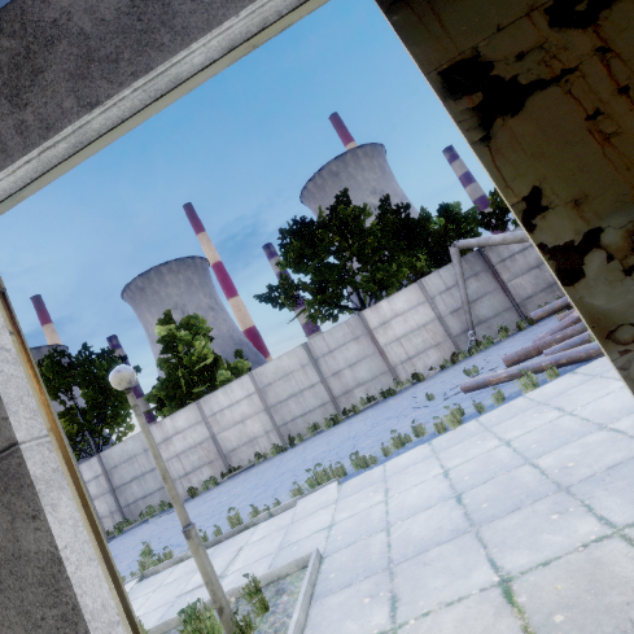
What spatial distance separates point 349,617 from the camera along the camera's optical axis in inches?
163

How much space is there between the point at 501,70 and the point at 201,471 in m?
20.2

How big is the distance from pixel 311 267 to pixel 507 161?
19037mm

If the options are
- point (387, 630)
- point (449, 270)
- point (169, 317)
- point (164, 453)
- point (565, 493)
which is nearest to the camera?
point (387, 630)

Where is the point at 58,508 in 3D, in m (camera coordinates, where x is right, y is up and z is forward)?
(-1.35, -1.00, 2.13)

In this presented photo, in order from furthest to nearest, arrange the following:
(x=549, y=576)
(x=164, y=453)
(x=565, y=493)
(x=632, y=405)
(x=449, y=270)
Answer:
(x=164, y=453), (x=449, y=270), (x=632, y=405), (x=565, y=493), (x=549, y=576)

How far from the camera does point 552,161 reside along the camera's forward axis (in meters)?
2.02

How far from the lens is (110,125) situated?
2.30 meters

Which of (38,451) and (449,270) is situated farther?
(449,270)

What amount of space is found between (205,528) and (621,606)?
1037 centimetres

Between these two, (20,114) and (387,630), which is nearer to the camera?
(20,114)

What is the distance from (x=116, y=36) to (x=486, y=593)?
186 inches

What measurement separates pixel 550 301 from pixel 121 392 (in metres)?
24.0

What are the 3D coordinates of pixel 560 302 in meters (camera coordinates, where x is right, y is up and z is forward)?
(6.91, 0.41, 12.15)

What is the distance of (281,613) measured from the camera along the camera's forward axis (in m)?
4.84

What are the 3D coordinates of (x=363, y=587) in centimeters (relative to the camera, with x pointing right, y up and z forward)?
(49, -288, 452)

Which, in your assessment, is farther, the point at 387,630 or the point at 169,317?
the point at 169,317

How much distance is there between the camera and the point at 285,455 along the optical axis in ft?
53.6

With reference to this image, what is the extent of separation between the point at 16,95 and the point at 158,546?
12759 millimetres

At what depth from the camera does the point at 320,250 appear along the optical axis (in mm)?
20341

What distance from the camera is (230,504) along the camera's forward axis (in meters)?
12.5

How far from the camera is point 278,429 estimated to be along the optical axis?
1885cm

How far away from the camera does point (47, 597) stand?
2016 millimetres
